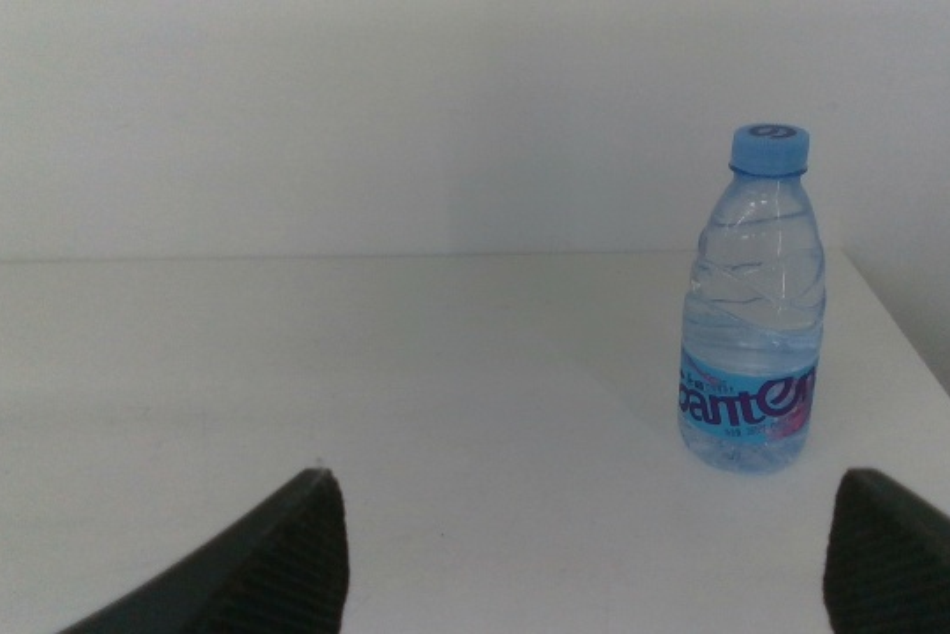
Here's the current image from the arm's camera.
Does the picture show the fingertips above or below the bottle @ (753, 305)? below
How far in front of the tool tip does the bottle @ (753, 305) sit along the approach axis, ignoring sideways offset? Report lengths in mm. 244 mm
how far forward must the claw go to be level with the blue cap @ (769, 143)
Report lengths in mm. 242 mm
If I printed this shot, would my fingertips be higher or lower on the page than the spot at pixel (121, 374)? lower
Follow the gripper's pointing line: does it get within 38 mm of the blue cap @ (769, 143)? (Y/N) N
